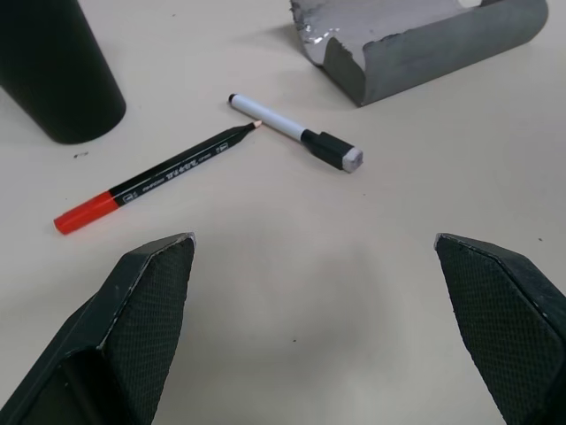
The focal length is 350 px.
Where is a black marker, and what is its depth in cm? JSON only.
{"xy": [122, 194], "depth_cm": 19.8}
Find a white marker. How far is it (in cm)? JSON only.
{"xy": [331, 150], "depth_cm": 19.7}
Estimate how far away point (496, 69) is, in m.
0.244
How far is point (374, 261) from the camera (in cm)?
16.0
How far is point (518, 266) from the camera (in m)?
0.071
